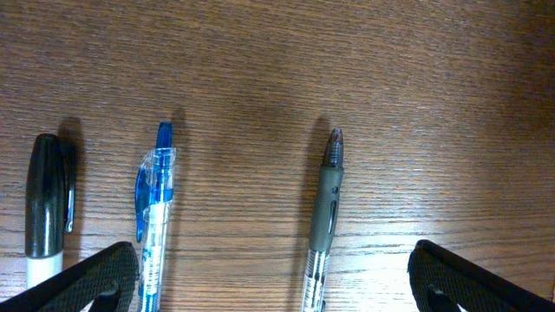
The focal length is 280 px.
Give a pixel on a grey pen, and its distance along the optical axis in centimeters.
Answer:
(328, 199), 12.6 centimeters

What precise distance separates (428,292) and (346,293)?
70mm

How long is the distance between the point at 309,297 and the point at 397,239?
0.177 ft

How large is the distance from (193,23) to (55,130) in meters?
0.074

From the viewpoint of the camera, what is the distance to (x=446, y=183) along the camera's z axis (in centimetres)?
14.3

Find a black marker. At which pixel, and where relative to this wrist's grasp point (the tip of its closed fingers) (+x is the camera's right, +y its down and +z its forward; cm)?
[43, 199], offset (-9.1, -1.7, 1.5)

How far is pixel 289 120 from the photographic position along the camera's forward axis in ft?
0.420

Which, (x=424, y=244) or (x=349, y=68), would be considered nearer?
(x=424, y=244)

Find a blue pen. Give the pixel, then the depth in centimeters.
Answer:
(155,216), 11.9 centimeters

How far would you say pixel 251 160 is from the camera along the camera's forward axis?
0.129 metres

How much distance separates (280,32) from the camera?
12.1 cm

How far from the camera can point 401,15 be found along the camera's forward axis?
0.125m

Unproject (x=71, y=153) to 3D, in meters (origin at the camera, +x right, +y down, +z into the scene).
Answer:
(-0.088, -0.001, 0.118)

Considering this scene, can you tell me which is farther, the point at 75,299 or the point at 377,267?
the point at 377,267

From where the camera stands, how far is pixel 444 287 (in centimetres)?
7.7

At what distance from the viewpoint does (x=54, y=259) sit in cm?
11.7

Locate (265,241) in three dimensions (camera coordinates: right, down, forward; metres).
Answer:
(-0.006, 0.041, 0.137)

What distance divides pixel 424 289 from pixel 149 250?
107 millimetres

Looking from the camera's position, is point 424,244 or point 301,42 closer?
point 424,244

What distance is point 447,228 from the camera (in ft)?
0.484
